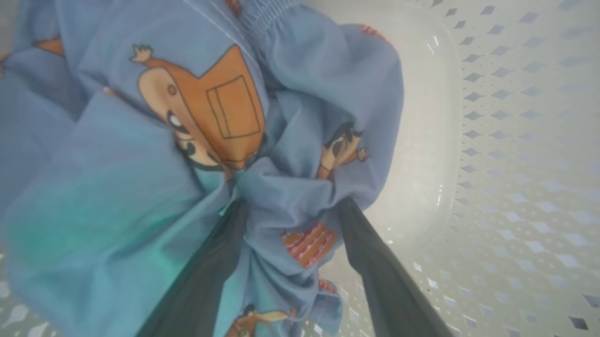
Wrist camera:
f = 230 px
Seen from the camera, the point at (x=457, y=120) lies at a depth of 17.0 centimeters.
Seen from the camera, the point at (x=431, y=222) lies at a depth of 20.3 centimeters.
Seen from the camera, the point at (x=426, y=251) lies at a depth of 20.0 centimeters.
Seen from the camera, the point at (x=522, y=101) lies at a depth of 13.0 centimeters.
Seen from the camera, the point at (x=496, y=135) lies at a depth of 15.1 centimeters.
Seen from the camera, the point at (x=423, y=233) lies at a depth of 20.6 centimeters.
